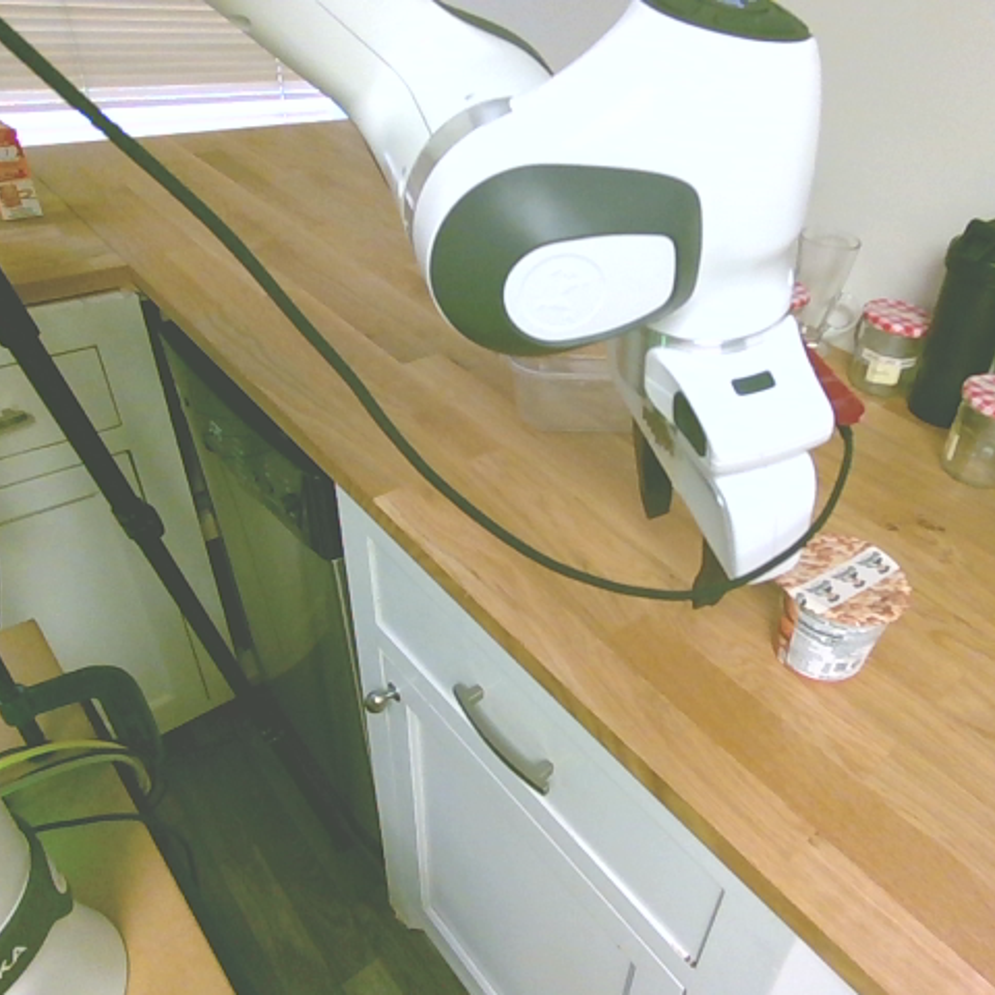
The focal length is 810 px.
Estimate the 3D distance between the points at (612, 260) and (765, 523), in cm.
15.7
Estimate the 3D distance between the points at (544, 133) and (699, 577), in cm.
29.0
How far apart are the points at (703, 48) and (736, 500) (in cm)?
19.1
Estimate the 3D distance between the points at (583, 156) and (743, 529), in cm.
18.8
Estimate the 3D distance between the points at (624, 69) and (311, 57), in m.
0.137
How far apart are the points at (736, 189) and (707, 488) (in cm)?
15.8
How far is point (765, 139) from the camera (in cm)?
31.3
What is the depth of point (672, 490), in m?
0.579
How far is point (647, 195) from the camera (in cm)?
30.3
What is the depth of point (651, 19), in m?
0.298
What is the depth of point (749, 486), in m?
0.388
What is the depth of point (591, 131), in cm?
29.8
